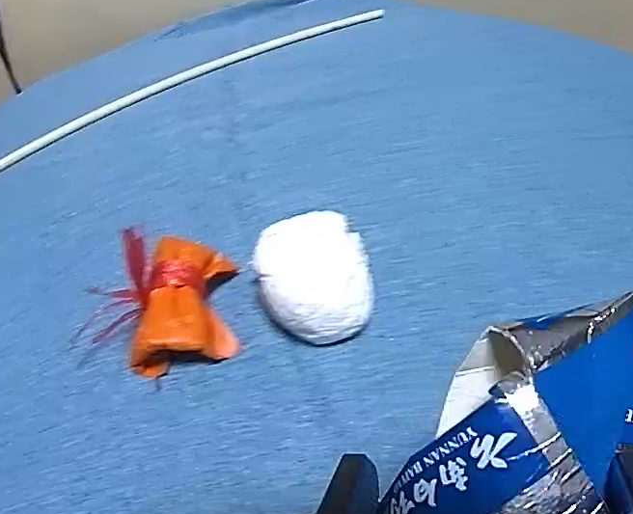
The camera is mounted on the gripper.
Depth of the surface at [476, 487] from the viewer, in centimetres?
The surface at [476, 487] lies at roughly 9 centimetres from the camera.
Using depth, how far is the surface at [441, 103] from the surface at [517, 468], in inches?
The distance separating the surface at [441, 103] and the surface at [517, 468] is roughly 15 inches.
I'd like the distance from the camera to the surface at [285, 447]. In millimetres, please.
The depth of the surface at [285, 447] is 222 millimetres.
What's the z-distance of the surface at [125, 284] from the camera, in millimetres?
Along the camera's viewing axis, the surface at [125, 284] is 307 millimetres out.
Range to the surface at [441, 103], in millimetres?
The z-distance from the camera to the surface at [441, 103] is 431 millimetres.
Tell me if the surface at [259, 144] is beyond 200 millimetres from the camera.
Yes
